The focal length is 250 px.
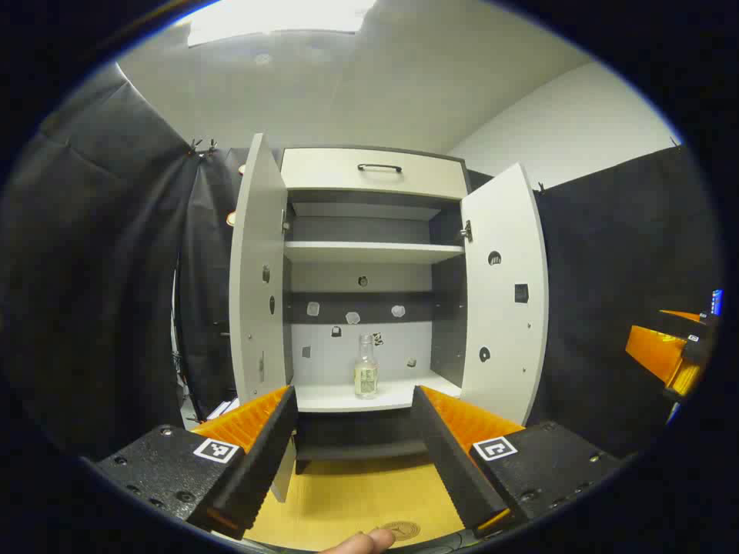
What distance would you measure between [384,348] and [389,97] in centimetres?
222.8

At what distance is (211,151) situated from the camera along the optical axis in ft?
2.672

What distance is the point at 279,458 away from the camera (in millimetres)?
85

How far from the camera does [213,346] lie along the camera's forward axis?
29.66 inches

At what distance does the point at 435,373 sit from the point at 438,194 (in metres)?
0.643

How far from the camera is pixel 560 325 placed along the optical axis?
0.891 metres

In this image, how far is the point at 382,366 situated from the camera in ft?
2.605

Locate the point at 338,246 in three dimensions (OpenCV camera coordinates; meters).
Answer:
(-0.073, -0.082, 0.573)

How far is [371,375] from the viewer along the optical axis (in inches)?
22.26

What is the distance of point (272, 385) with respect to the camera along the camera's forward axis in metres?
0.373

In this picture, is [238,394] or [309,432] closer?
[238,394]

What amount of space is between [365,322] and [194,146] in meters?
1.097

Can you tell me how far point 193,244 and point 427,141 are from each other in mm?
2499

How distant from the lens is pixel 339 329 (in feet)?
2.572

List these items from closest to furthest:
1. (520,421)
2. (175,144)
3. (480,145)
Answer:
(520,421) < (175,144) < (480,145)

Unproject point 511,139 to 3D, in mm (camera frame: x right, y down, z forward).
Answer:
(1306, -1403, 1617)

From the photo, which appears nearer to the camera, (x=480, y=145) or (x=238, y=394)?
(x=238, y=394)

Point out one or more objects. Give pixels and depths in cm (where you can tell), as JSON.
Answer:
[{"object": "white cabinet", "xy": [372, 171], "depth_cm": 58.7}, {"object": "small clear glass bottle", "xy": [366, 370]}, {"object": "round coaster", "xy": [401, 529]}]
